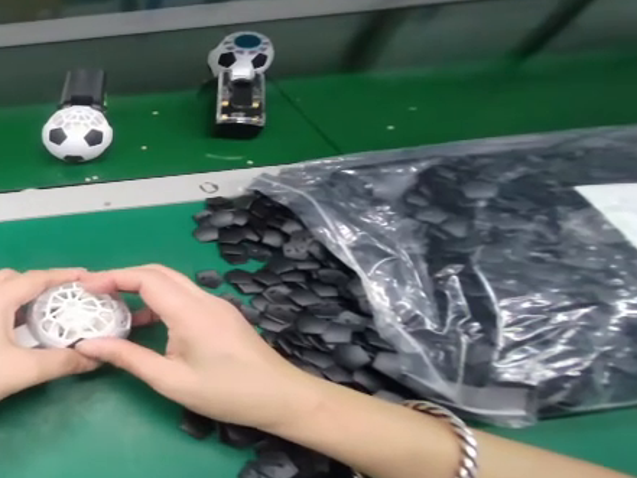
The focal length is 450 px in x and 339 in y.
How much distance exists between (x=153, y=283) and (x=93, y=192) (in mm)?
196

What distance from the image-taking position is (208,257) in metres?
0.36

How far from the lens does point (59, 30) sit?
147.9 centimetres

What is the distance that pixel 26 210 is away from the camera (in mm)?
333

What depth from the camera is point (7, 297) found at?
19.8 cm

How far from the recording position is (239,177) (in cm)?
41.8

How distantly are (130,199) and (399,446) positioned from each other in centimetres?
27.2

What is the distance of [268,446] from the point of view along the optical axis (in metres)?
0.28

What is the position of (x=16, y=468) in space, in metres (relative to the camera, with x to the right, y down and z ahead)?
(-0.143, 0.172, 0.210)

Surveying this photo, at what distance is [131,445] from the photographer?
247 millimetres

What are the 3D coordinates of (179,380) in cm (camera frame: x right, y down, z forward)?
(-5.7, 9.3, 22.6)

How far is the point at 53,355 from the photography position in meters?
0.20

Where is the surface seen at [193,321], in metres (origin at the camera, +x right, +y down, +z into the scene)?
(-0.050, 0.053, 0.227)

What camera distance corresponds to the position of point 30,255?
30.4cm
